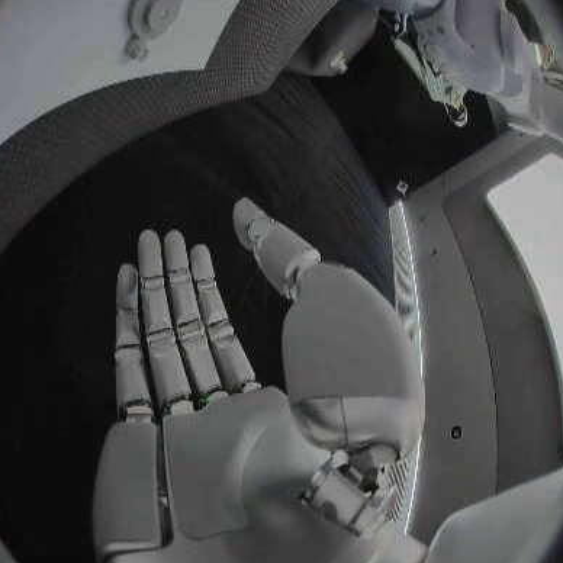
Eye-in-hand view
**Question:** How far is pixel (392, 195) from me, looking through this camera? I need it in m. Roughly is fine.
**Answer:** Looks like 2.77 m.

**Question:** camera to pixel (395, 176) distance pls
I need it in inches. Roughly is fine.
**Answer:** About 101 in.

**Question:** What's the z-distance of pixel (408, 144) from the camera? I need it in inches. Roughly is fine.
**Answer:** I'd estimate 86 in.

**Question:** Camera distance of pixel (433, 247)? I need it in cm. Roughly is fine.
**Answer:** I'd say 200 cm.

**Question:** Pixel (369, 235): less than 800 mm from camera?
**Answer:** Nope.

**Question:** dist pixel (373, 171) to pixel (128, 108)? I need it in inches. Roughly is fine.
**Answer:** Just about 124 in.

